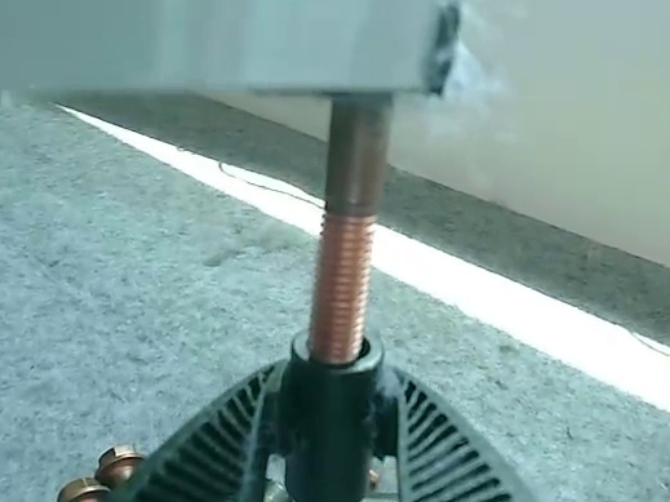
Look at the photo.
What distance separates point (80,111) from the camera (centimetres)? I'd say 58.1 centimetres.
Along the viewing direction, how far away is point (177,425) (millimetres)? That's 267 millimetres.
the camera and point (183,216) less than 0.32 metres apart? Nope.
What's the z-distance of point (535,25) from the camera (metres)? Roughly 0.428 metres.
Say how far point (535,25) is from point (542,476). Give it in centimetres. I get 32.3 centimetres.
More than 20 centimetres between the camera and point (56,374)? Yep.
